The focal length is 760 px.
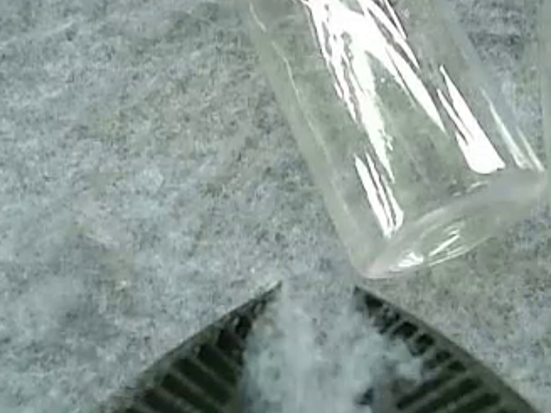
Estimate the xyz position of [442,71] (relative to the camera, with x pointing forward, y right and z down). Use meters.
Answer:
(0.150, 0.033, -0.027)

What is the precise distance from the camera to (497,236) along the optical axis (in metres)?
0.168

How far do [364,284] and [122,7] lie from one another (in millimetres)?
97

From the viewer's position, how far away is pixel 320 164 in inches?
6.42

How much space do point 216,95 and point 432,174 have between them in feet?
0.219

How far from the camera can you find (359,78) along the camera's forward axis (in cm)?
15.2

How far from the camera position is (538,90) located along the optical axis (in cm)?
18.1

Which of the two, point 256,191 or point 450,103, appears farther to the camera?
point 256,191

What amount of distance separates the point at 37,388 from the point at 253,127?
75mm

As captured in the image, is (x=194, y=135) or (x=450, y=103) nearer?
(x=450, y=103)

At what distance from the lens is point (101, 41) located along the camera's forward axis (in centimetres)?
19.8

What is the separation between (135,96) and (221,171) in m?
0.030

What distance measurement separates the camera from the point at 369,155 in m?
0.149

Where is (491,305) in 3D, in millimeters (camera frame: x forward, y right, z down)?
(164, 47, 22)

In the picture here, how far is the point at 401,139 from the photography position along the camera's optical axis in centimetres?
14.7

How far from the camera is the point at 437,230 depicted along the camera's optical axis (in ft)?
0.491

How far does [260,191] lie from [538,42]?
7.9cm

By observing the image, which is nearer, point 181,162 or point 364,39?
point 364,39

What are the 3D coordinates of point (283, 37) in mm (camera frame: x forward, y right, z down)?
(164, 2, -36)

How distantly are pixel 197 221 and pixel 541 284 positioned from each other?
0.258 feet

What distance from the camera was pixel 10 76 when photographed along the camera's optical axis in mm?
196
